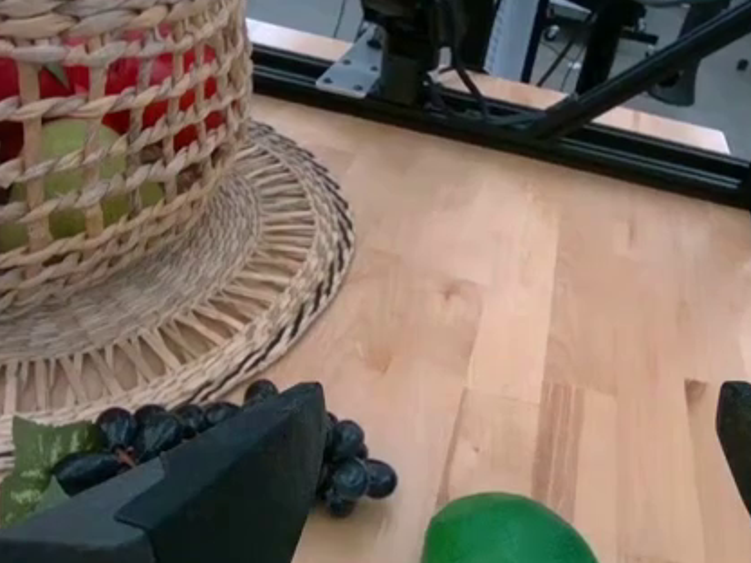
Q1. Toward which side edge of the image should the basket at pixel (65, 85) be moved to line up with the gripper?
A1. Right

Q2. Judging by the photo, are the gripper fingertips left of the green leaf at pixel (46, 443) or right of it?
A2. Right

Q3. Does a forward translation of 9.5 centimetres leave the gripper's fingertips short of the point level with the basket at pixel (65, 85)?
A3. Yep

